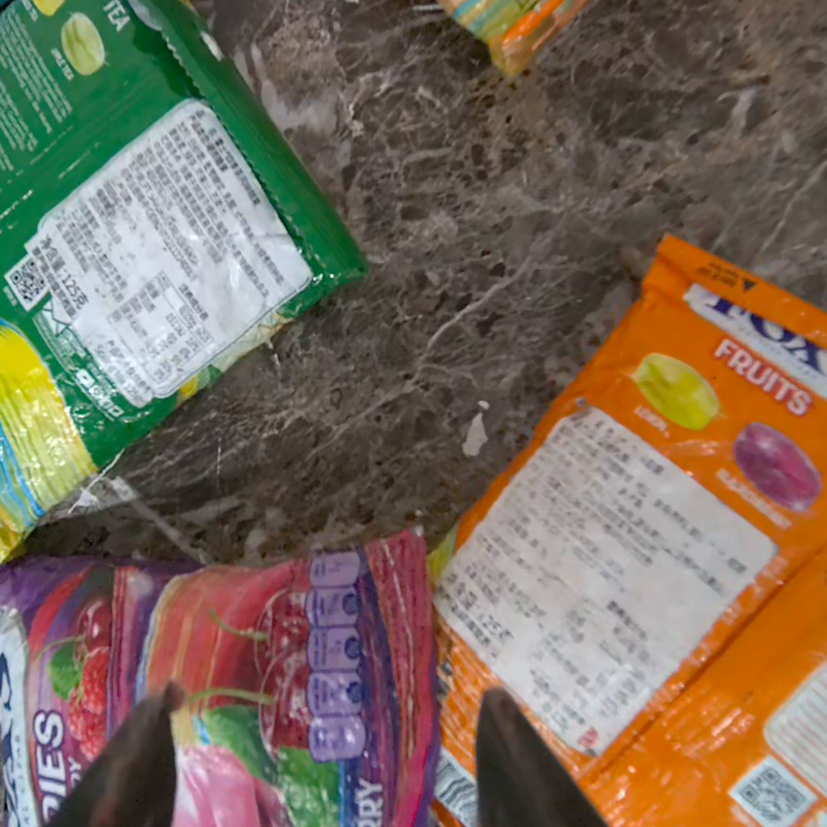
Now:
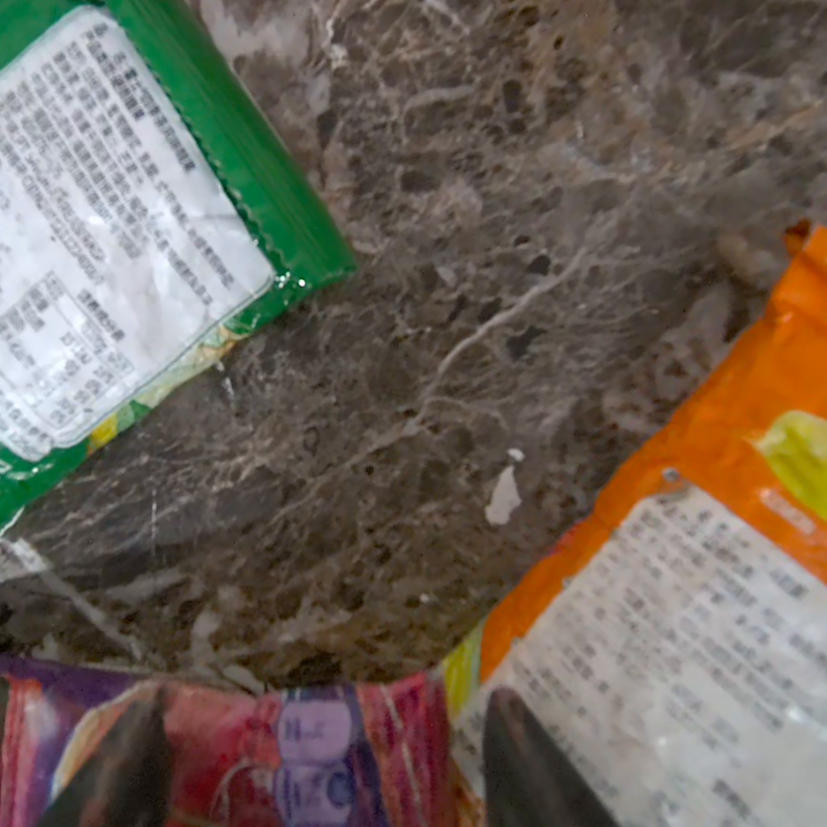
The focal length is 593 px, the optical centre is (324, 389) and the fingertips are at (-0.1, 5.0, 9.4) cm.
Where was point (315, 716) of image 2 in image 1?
[335, 560]
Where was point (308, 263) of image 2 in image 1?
[336, 264]
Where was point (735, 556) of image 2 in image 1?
[617, 448]
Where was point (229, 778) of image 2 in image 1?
[273, 600]
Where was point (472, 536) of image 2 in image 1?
[453, 465]
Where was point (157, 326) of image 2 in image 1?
[230, 310]
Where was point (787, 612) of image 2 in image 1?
[652, 484]
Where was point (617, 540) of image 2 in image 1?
[544, 446]
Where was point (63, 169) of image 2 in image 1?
[173, 204]
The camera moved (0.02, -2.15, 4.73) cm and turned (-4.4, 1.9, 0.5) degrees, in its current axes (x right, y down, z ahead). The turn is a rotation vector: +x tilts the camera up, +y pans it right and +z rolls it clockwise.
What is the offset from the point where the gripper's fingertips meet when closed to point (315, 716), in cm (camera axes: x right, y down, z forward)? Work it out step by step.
Same point in image 1: (335, 560)
Lens distortion: small
Corrected for the turn = (335, 560) rotated by (4.4, -1.9, -0.5) degrees = (317, 512)
Parallax in y = 512 - 716 = -204 px
Pixels from centre = 512 - 389 = 123 px
Depth = (focal length × move down - pixels from centre × move ahead) / parallax = (593 × (-2.15) - 123 × 4.73) / (-204) = (-1274.95 - 581.79) / (-204) = -1856.74 / (-204) = 9.1 cm
Right of the camera ≈ -0.2 cm
Down from the camera ≈ 4.7 cm
Offset = (right, down, depth) - fingertips = (-0.2, 4.7, 9.1) - (-0.1, 5.0, 9.4) = (-0.1, -0.3, -0.3) cm
Between the fingers? yes
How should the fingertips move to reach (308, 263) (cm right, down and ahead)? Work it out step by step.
Same point in image 1: (336, 264)
Lens distortion: small, but non-square pixels can throw off triangulation
Depth by eye ≈ 9.8 cm
Right of the camera ≈ -0.3 cm
Down from the camera ≈ -1.9 cm
Offset = (right, down, depth) - fingertips = (-0.3, -1.9, 9.8) - (-0.1, 5.0, 9.4) = (-0.2, -6.9, 0.4) cm
Between the fingers? no
